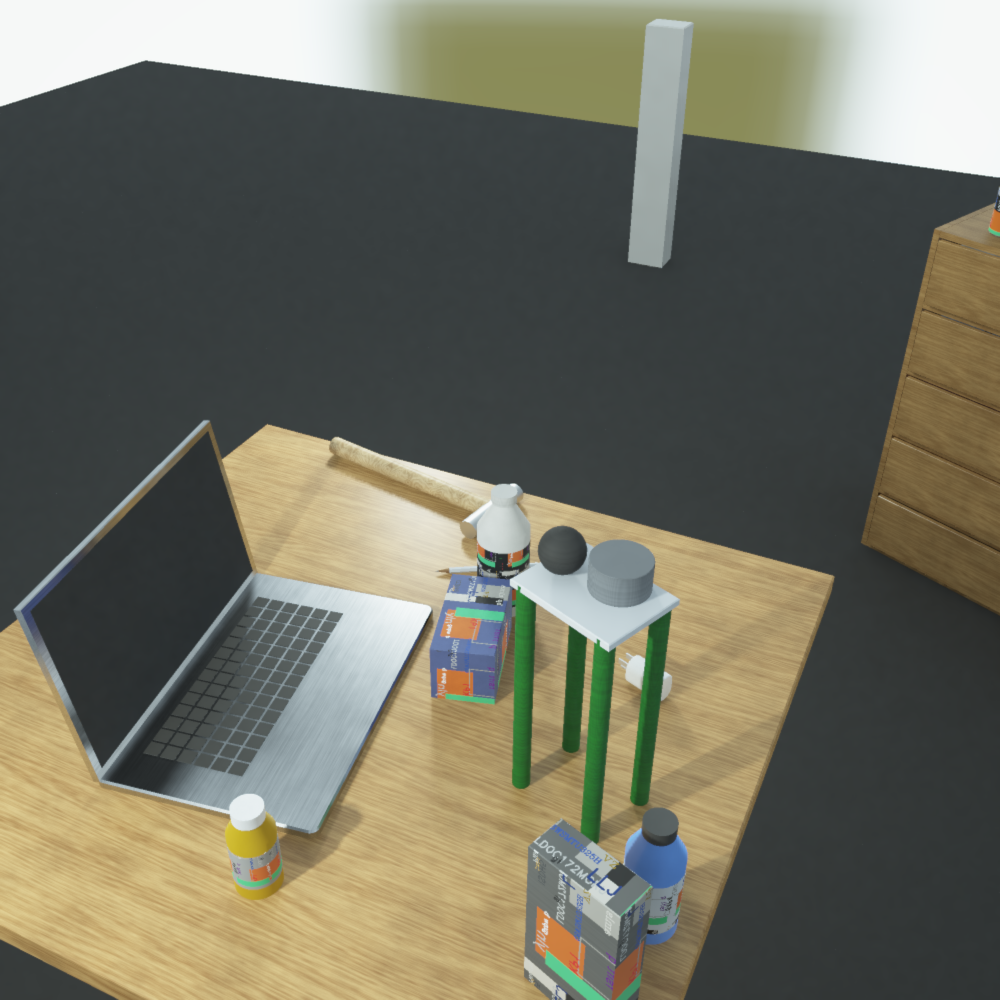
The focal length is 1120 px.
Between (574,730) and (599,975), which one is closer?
(599,975)

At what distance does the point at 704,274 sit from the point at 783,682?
2990 millimetres

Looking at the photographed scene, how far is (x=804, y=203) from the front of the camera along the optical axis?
4.67 meters

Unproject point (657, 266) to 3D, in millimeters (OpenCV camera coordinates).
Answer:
(573, -850, 4082)

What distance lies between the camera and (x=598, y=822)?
105.6 centimetres

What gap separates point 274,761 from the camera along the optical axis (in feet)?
3.74

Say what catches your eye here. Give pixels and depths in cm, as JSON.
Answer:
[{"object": "ball", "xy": [562, 550], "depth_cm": 97.0}, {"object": "laptop", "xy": [212, 655], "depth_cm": 127.1}]

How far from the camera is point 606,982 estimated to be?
861 millimetres

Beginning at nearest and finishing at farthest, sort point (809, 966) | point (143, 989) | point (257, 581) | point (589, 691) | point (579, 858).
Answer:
point (579, 858), point (143, 989), point (589, 691), point (257, 581), point (809, 966)

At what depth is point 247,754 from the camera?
1.15m

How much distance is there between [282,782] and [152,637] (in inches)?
8.58

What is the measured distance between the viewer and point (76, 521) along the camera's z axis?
2741mm

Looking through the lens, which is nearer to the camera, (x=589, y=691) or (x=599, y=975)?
(x=599, y=975)

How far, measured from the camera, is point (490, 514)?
1290 millimetres

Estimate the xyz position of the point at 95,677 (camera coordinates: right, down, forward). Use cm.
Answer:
(-39.9, 17.5, 110.7)

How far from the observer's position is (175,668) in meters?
1.24

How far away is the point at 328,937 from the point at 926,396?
1.87 m

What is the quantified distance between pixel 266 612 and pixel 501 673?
293 millimetres
